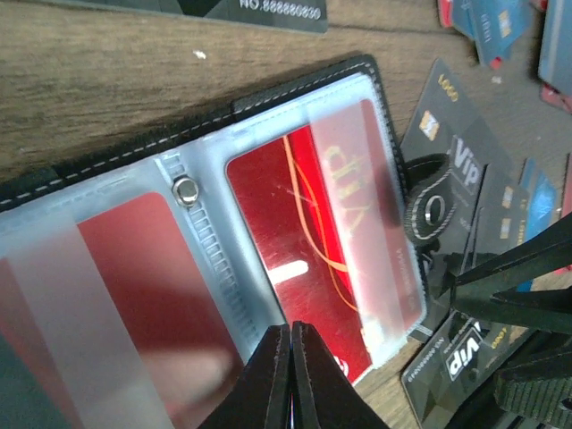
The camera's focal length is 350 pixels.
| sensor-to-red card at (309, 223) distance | 9.9 cm |
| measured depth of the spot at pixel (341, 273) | 10.8 cm |
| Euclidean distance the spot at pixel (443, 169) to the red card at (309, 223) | 5.3 cm |
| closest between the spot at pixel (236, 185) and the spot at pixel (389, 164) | the spot at pixel (236, 185) |
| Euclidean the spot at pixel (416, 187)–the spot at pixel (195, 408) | 8.5 cm |
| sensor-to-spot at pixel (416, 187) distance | 10.8 cm |
